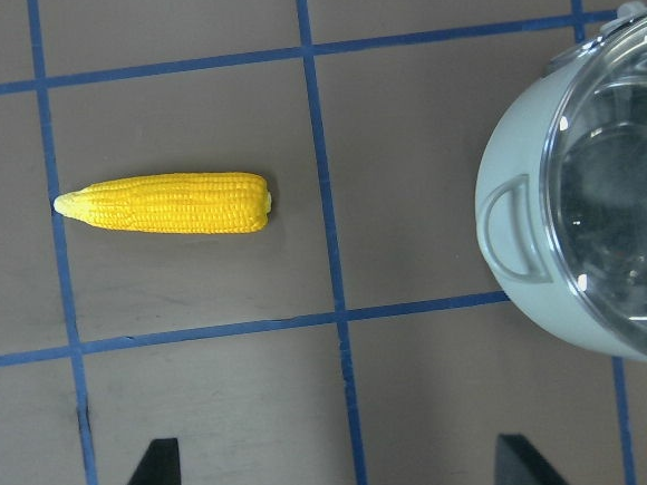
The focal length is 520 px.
If the lid slid into the corn, which way would the corn get knocked from the camera's view, right or left?
1: right
2: left
2
Suppose I flip the picture like a mirror. Where does the lid land relative to the corn: right or left?
1: right
2: left
2
